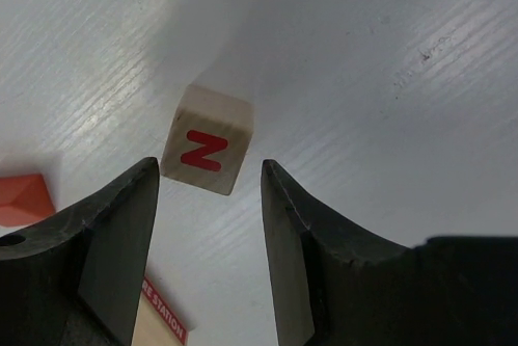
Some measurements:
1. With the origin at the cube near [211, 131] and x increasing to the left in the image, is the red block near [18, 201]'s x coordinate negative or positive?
Positive.
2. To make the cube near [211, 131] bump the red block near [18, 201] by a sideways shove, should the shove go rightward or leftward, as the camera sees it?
Leftward.
